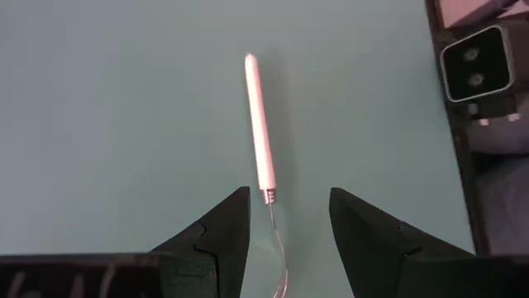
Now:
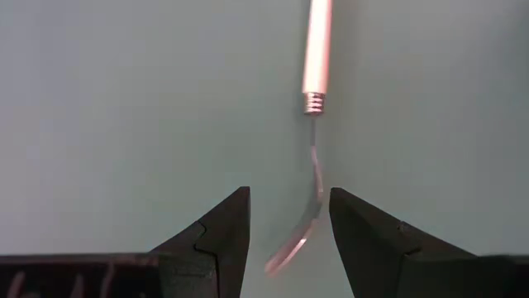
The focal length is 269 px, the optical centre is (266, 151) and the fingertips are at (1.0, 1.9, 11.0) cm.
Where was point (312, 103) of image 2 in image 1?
[267, 196]
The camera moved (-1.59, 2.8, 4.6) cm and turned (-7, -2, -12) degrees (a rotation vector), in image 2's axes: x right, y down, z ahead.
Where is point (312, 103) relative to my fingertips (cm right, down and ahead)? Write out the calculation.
Match in image 1: (267, 196)
Lens distortion: small
Corrected for the turn = (267, 196) rotated by (7, 2, 12) degrees = (270, 163)
Shift in y = 163 - 103 = 60 px
Pixels from centre = 163 - 151 = 12 px
Depth = (focal length · move down - pixels from centre · move ahead) / shift = (269 · 2.8 - 12 · 4.6) / 60 = (753.2 - 55.2) / 60 = 698 / 60 = 11.6 cm
Right of the camera = (x - centre x) · depth / focal length = (312 - 266) · 11.6 / 269 = 2.0 cm
Down from the camera = (y - centre y) · depth / focal length = (103 - 151) · 11.6 / 269 = -2.1 cm
Offset = (right, down, depth) - fingertips = (2.0, -2.1, 11.6) - (1.0, 1.9, 11.0) = (1.0, -4.0, 0.6) cm
Between the fingers? no
